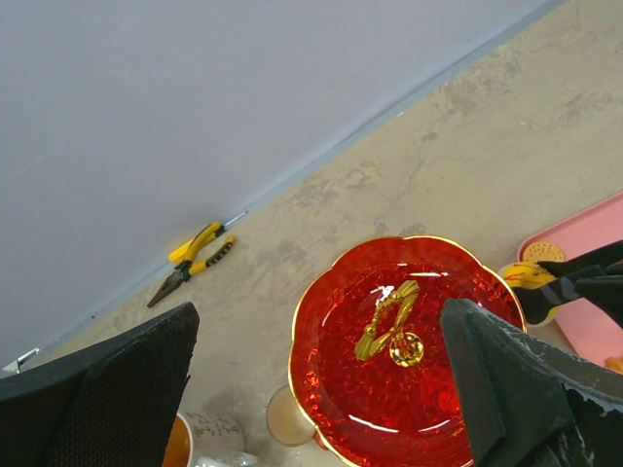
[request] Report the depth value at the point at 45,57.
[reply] The point at 45,57 sits 43.2 centimeters from the camera.
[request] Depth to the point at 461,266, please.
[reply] The point at 461,266 sits 28.2 centimeters from the camera.
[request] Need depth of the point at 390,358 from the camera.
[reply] The point at 390,358 is at a depth of 28.5 centimeters.
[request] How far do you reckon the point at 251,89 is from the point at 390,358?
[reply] The point at 251,89 and the point at 390,358 are 41.0 centimeters apart.
